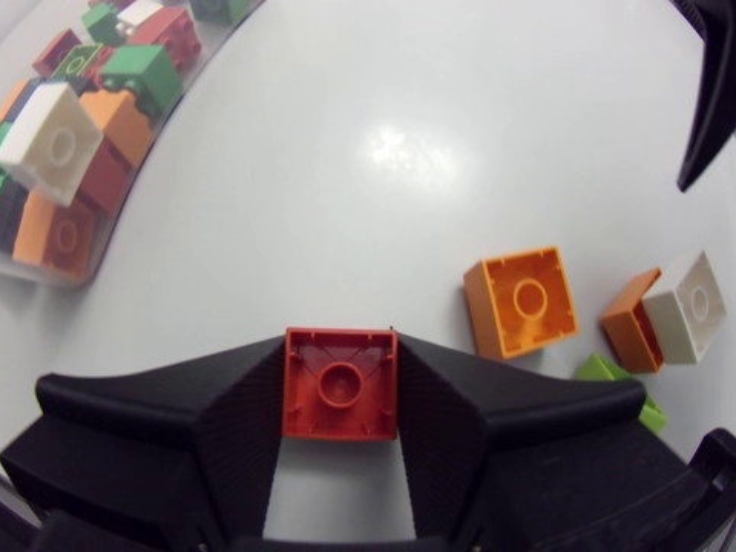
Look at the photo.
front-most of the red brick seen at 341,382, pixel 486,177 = red brick seen at 341,382
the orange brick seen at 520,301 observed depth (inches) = 4
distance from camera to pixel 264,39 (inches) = 6
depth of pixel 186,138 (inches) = 5
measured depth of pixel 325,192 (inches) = 5
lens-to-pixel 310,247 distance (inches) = 5
